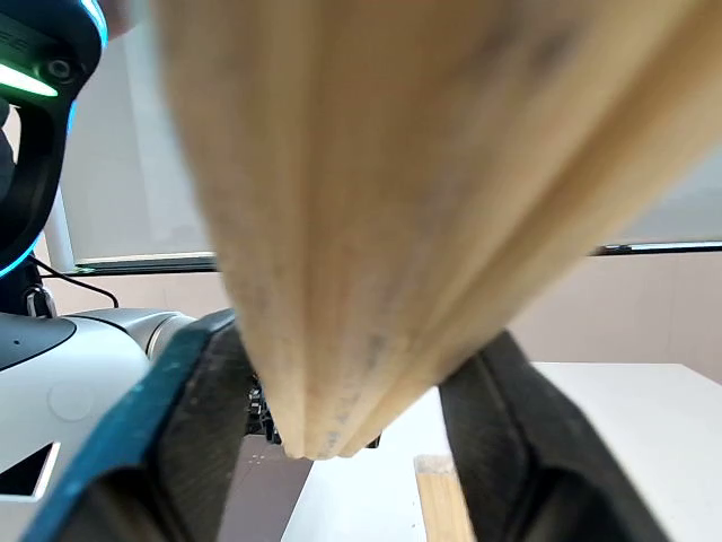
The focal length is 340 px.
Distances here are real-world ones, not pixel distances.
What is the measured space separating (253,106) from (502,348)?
0.060m

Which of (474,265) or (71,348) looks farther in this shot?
(71,348)

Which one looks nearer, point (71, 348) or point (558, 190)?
point (558, 190)

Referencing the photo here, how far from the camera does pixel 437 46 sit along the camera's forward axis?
0.108ft

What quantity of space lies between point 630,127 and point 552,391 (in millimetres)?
44

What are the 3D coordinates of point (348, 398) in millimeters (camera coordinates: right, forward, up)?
(-2, 78, -25)

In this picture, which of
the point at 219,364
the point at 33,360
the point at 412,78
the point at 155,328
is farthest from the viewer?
the point at 155,328

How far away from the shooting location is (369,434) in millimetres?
102

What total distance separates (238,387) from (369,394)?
29 mm

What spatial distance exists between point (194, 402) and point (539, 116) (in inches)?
2.61

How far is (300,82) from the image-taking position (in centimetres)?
3.5

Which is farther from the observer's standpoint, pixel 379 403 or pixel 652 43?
pixel 379 403

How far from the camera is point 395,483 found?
480 millimetres

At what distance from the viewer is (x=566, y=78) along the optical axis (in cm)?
4.1

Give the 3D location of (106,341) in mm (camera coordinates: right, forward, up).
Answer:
(-137, 190, -28)

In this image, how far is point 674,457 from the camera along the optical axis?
1.584 ft

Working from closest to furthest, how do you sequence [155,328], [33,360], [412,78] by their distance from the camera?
[412,78] → [33,360] → [155,328]

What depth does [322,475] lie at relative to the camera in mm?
506

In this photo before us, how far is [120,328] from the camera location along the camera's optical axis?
0.210 meters

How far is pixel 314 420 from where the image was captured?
0.092 meters

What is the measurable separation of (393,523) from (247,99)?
19.28 inches

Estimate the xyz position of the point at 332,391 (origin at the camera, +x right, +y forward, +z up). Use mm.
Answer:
(-5, 76, -22)
